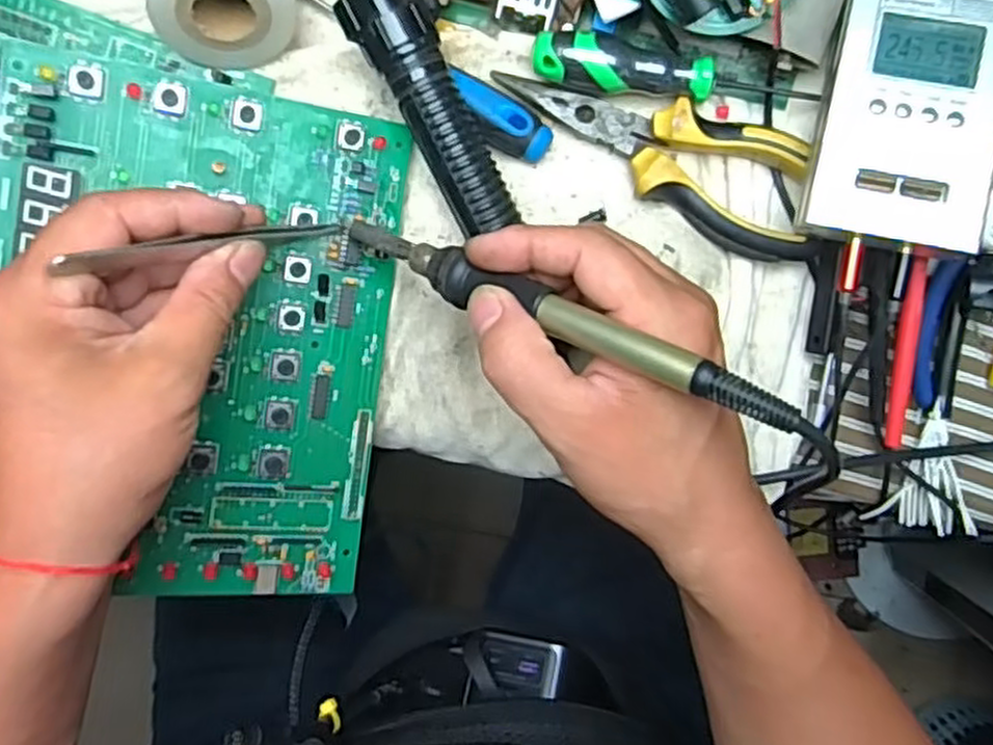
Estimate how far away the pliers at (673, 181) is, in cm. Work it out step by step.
Edge pixels: (493, 72), (817, 256)
True size across the view ≈ 16.6 cm
Size in pixels = √((817 − 493)² + (256 − 72)²) = 373 px
Focal length ≈ 790 px
Distance from the camera = focal length × true size / size in pixels = 790 × 16.6 / 373 = 35.2 cm
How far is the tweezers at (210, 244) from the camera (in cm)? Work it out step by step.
Edge pixels: (48, 270), (335, 224)
True size across the view ≈ 11.0 cm
Size in pixels = √((335 − 48)² + (270 − 224)²) = 291 px
Distance from the camera = focal length × true size / size in pixels = 790 × 11.0 / 291 = 29.9 cm
